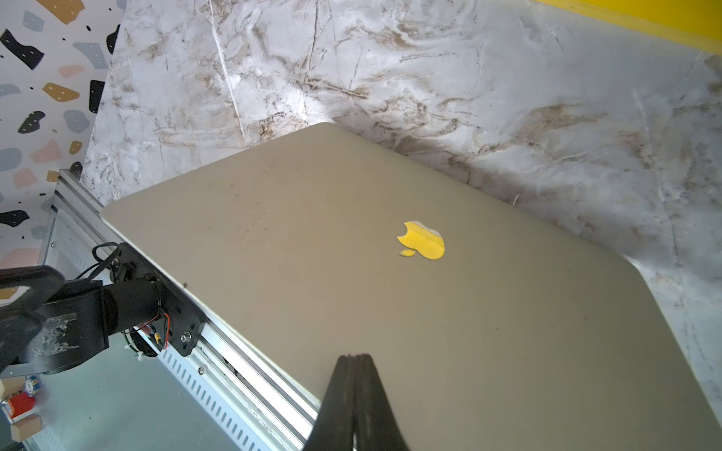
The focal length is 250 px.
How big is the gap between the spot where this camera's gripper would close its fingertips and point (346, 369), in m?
0.014

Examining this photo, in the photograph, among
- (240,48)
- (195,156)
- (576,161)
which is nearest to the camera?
(576,161)

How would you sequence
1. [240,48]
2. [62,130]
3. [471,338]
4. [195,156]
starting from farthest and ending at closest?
1. [62,130]
2. [195,156]
3. [240,48]
4. [471,338]

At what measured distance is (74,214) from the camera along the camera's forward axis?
46.2 cm

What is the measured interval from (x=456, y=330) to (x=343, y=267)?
0.191ft

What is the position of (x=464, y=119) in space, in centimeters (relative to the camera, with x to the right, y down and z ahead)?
(10.6, -9.5, 24.7)

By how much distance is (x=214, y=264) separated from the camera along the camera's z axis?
0.115 meters

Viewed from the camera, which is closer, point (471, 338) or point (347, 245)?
point (471, 338)

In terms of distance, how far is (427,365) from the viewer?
101mm

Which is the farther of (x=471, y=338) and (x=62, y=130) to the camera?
(x=62, y=130)

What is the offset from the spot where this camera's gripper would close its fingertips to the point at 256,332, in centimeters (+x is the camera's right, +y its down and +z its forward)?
(-3.9, -1.2, 0.2)

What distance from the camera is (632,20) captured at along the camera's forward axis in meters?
0.202

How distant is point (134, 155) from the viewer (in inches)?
15.94

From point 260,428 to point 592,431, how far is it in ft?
1.231

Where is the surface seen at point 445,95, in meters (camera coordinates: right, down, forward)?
(0.089, -0.120, 0.252)

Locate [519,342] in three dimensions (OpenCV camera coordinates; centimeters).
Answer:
(7.5, 5.1, 11.6)

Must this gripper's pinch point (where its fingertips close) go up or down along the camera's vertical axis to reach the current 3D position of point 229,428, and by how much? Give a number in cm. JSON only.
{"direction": "down", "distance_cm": 22.1}

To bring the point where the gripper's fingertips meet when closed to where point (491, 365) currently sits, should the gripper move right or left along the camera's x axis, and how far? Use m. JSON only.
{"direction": "right", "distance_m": 0.056}

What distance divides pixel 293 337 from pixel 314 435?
40 mm

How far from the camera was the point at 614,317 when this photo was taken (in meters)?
0.141

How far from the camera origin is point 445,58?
25.0 centimetres

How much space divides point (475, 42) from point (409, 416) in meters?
0.288

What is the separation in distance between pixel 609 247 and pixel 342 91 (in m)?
0.289

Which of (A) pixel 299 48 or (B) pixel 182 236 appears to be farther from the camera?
(A) pixel 299 48

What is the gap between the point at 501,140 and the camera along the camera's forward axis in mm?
237

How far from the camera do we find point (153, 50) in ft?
1.252
